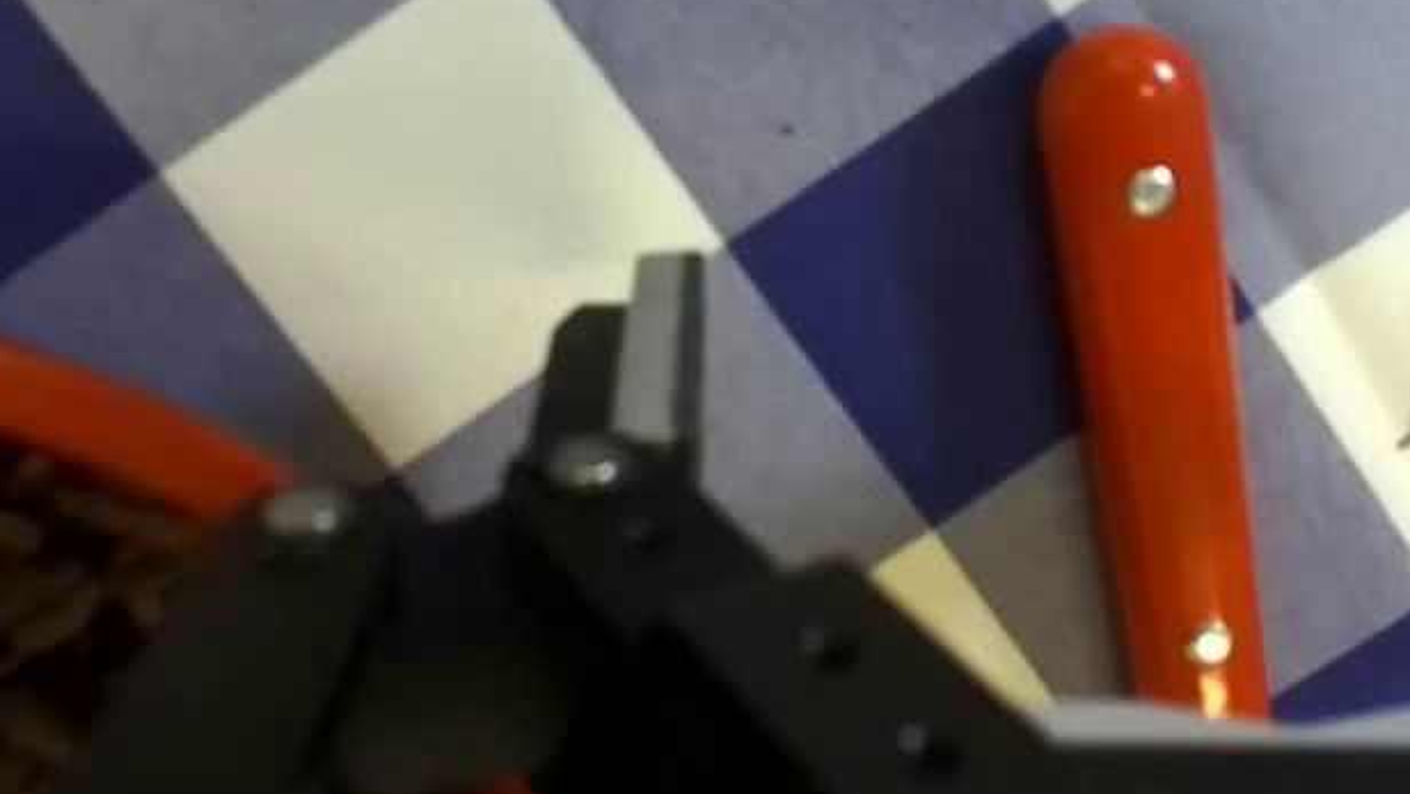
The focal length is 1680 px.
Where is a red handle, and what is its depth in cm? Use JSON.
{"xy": [1122, 120], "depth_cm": 17.1}
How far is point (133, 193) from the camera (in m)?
0.174
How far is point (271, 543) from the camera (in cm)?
11.3
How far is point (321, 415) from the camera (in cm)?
17.9
